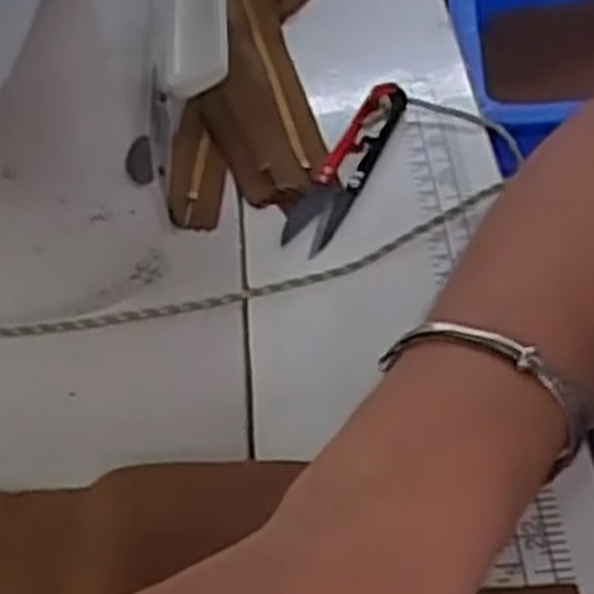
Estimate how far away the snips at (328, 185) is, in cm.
41.4
